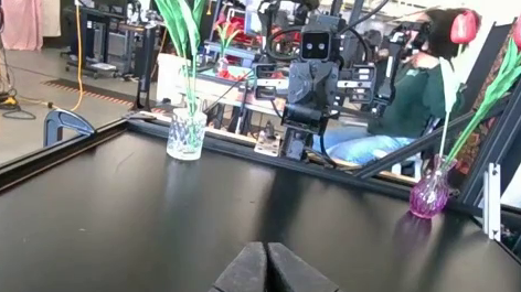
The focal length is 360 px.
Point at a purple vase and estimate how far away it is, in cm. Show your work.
Pixel: (429, 191)
Endpoints: (419, 216), (445, 164)
Size in pixels = √((445 - 419)² + (216 - 164)²) = 58 px
True size ≈ 9.8 cm
Distance = focal length × true size / size in pixels = 360 × 9.8 / 58 = 60.8 cm
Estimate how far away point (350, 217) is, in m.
0.57
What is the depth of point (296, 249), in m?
0.45
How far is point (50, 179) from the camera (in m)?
0.48
